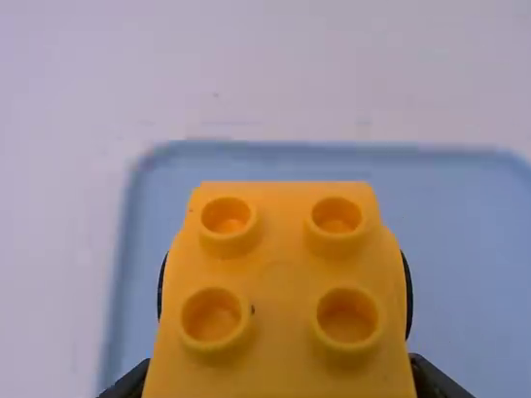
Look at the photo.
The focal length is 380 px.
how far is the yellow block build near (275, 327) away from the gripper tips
around 3 centimeters

